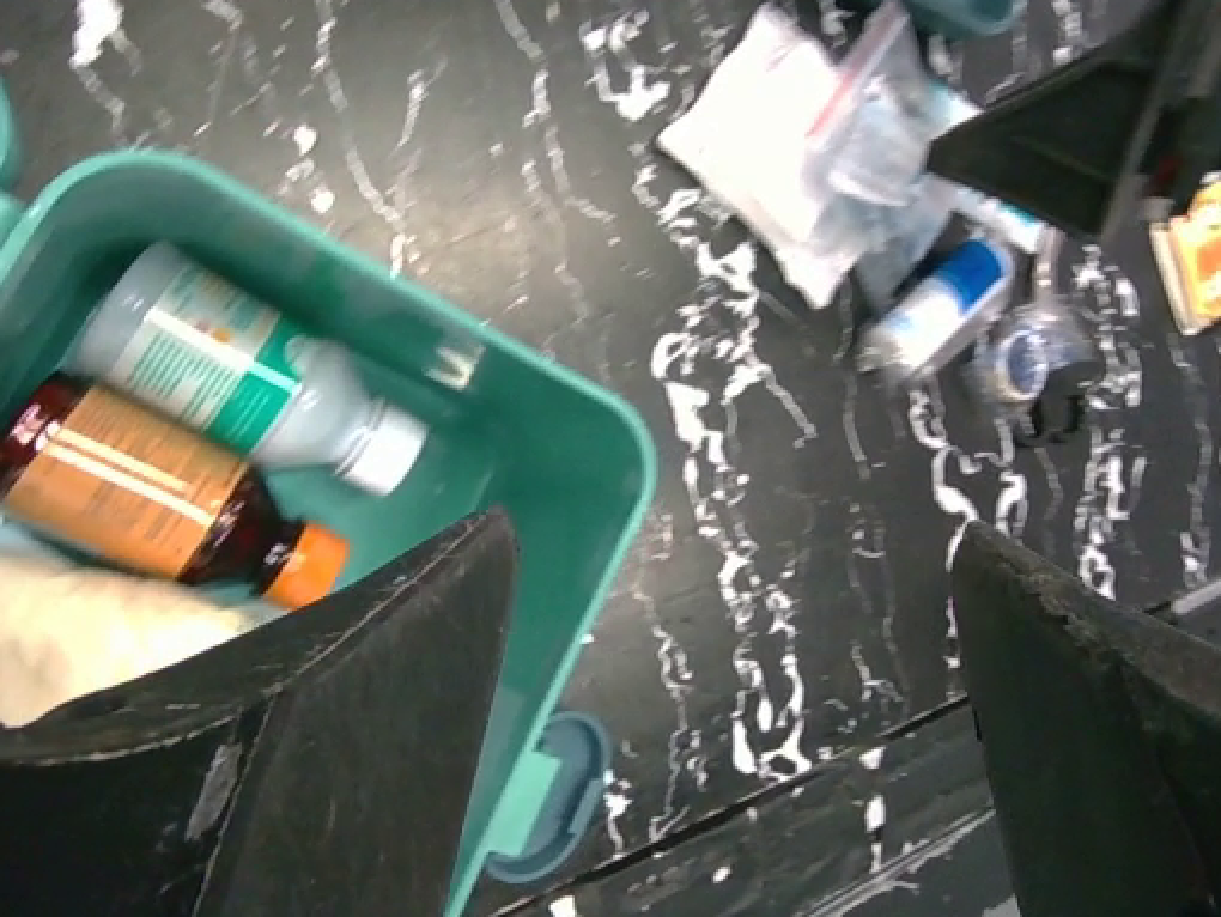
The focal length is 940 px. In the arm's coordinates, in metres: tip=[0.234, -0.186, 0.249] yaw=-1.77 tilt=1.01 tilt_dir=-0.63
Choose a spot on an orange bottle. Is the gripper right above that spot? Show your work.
Orange bottle: at (94, 470)
Where the gripper would land: (417, 469)
Error right in the image ~ -0.091 m
Error up in the image ~ 0.002 m
Image right, in the arm's axes = (cos(yaw), sin(yaw)) = (cos(-1.77), sin(-1.77)) = (-0.198, -0.980)
Image up, in the arm's axes = (-sin(yaw), cos(yaw)) = (0.980, -0.198)
Move = error right * image right + error up * image up = -0.091 * (-0.198, -0.980) + 0.002 * (0.980, -0.198) = (0.020, 0.089) m
Goal = tip + move = (0.234, -0.186) + (0.020, 0.089) = (0.254, -0.097) m
Length of the move = sqrt(0.020**2 + 0.089**2) = 0.091 m
Lined up (within 0.02 m)? 0.091 >= 0.02, so no
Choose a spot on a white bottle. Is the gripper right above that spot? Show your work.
White bottle: at (185, 343)
Where the gripper would land: (417, 469)
Error right in the image ~ -0.069 m
Error up in the image ~ 0.039 m
Image right, in the arm's axes = (cos(yaw), sin(yaw)) = (cos(-1.77), sin(-1.77)) = (-0.198, -0.980)
Image up, in the arm's axes = (-sin(yaw), cos(yaw)) = (0.980, -0.198)
Move = error right * image right + error up * image up = -0.069 * (-0.198, -0.980) + 0.039 * (0.980, -0.198) = (0.052, 0.060) m
Goal = tip + move = (0.234, -0.186) + (0.052, 0.060) = (0.286, -0.126) m
Length of the move = sqrt(0.052**2 + 0.060**2) = 0.079 m
Lined up (within 0.02 m)? 0.079 >= 0.02, so no
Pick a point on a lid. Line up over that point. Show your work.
Lid: at (573, 741)
Where the gripper would land: (417, 469)
Error right in the image ~ 0.071 m
Error up in the image ~ -0.114 m
Image right, in the arm's axes = (cos(yaw), sin(yaw)) = (cos(-1.77), sin(-1.77)) = (-0.198, -0.980)
Image up, in the arm's axes = (-sin(yaw), cos(yaw)) = (0.980, -0.198)
Move = error right * image right + error up * image up = 0.071 * (-0.198, -0.980) + (-0.114) * (0.980, -0.198) = (-0.126, -0.047) m
Goal = tip + move = (0.234, -0.186) + (-0.126, -0.047) = (0.108, -0.233) m
Length of the move = sqrt((-0.126)**2 + (-0.047)**2) = 0.134 m
Already lined up (within 0.02 m)? 0.134 >= 0.02, so no
